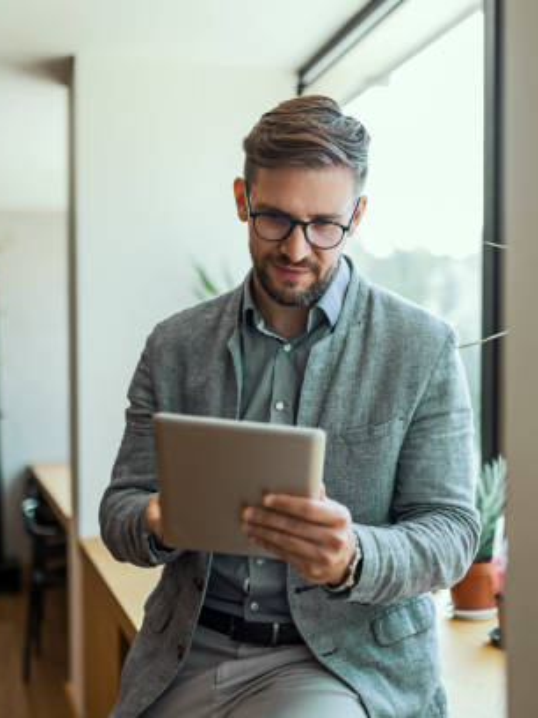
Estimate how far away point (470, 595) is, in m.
2.275
